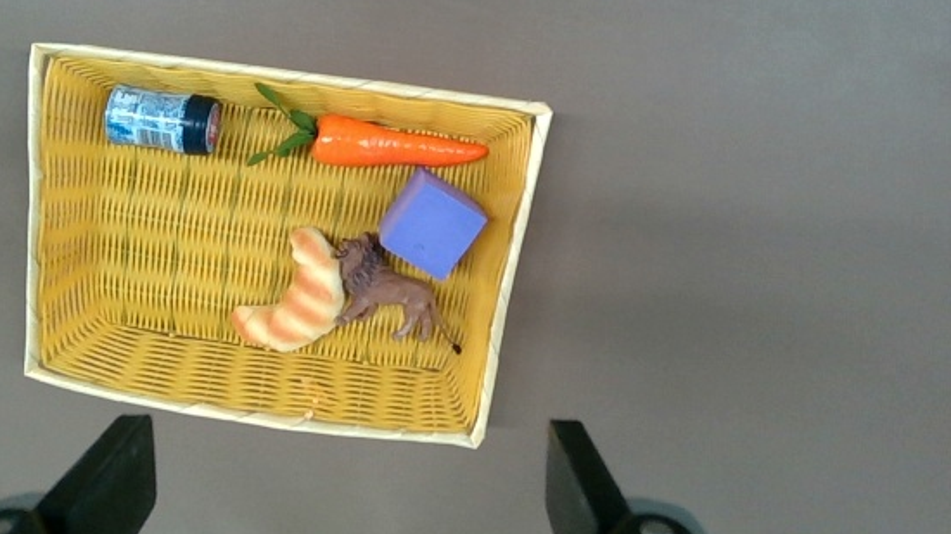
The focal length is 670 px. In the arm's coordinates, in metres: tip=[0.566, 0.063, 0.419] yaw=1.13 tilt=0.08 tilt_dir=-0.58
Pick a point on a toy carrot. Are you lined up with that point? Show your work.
Toy carrot: at (382, 144)
Where the gripper would land: (389, 168)
Gap right in the picture ≈ -0.005 m
Gap up in the picture ≈ 0.022 m
Picture right, in the arm's axes = (cos(yaw), sin(yaw)) = (cos(1.13), sin(1.13)) = (0.427, 0.904)
Picture up, in the arm's axes = (-sin(yaw), cos(yaw)) = (-0.904, 0.427)
Move = gap right · picture right + gap up · picture up = -0.005 · (0.427, 0.904) + 0.022 · (-0.904, 0.427) = (-0.022, 0.005) m
Target = tip + move = (0.566, 0.063) + (-0.022, 0.005) = (0.544, 0.068) m
Distance to move = √((-0.022)² + 0.005²) = 0.023 m
Lined up (within 0.02 m)? 0.023 ≥ 0.02, so no
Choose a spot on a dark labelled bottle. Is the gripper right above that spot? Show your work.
Dark labelled bottle: at (161, 116)
Where the gripper would land: (389, 168)
Gap right in the picture ≈ -0.175 m
Gap up in the picture ≈ 0.048 m
Picture right, in the arm's axes = (cos(yaw), sin(yaw)) = (cos(1.13), sin(1.13)) = (0.427, 0.904)
Picture up, in the arm's axes = (-sin(yaw), cos(yaw)) = (-0.904, 0.427)
Move = gap right · picture right + gap up · picture up = -0.175 · (0.427, 0.904) + 0.048 · (-0.904, 0.427) = (-0.118, -0.138) m
Target = tip + move = (0.566, 0.063) + (-0.118, -0.138) = (0.448, -0.075) m
Distance to move = √((-0.118)² + (-0.138)²) = 0.182 m
Lined up (within 0.02 m)? 0.182 ≥ 0.02, so no
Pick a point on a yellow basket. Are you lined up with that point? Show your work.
Yellow basket: at (260, 413)
Where the gripper would land: (389, 168)
Gap right in the picture ≈ -0.110 m
Gap up in the picture ≈ -0.202 m
Picture right, in the arm's axes = (cos(yaw), sin(yaw)) = (cos(1.13), sin(1.13)) = (0.427, 0.904)
Picture up, in the arm's axes = (-sin(yaw), cos(yaw)) = (-0.904, 0.427)
Move = gap right · picture right + gap up · picture up = -0.110 · (0.427, 0.904) + (-0.202) · (-0.904, 0.427) = (0.136, -0.186) m
Target = tip + move = (0.566, 0.063) + (0.136, -0.186) = (0.702, -0.123) m
Distance to move = √(0.136² + (-0.186)²) = 0.230 m
Lined up (within 0.02 m)? 0.230 ≥ 0.02, so no
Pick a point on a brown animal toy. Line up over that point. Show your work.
Brown animal toy: at (389, 294)
Where the gripper would land: (389, 168)
Gap right in the picture ≈ -0.001 m
Gap up in the picture ≈ -0.109 m
Picture right, in the arm's axes = (cos(yaw), sin(yaw)) = (cos(1.13), sin(1.13)) = (0.427, 0.904)
Picture up, in the arm's axes = (-sin(yaw), cos(yaw)) = (-0.904, 0.427)
Move = gap right · picture right + gap up · picture up = -0.001 · (0.427, 0.904) + (-0.109) · (-0.904, 0.427) = (0.098, -0.047) m
Target = tip + move = (0.566, 0.063) + (0.098, -0.047) = (0.664, 0.016) m
Distance to move = √(0.098² + (-0.047)²) = 0.109 m
Lined up already (within 0.02 m)? 0.109 ≥ 0.02, so no
